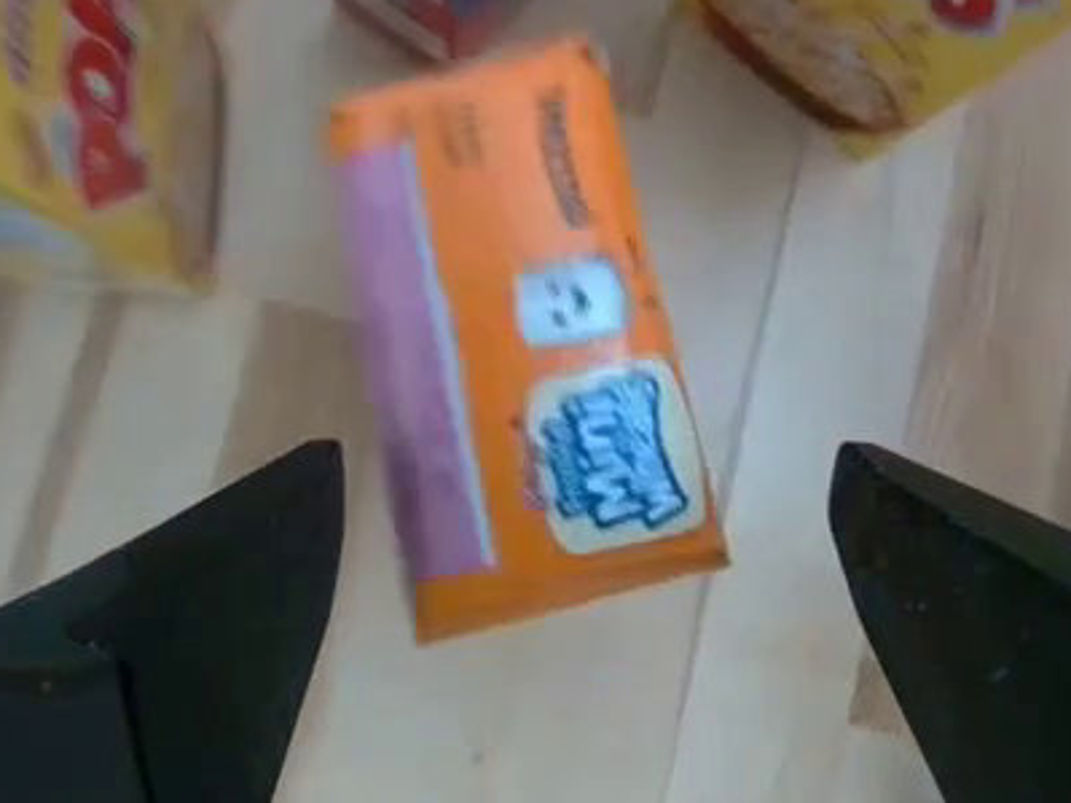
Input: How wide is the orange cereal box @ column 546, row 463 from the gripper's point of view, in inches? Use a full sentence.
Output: A gripper closing on the orange cereal box @ column 546, row 463 needs an opening of about 1.5 inches.
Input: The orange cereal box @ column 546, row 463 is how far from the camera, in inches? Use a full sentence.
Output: Relative to the camera, the orange cereal box @ column 546, row 463 sits at a depth of 4.1 inches.
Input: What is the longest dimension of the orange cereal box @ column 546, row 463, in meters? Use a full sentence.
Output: The true length of the orange cereal box @ column 546, row 463, not its pixel size, is 0.067 meters.
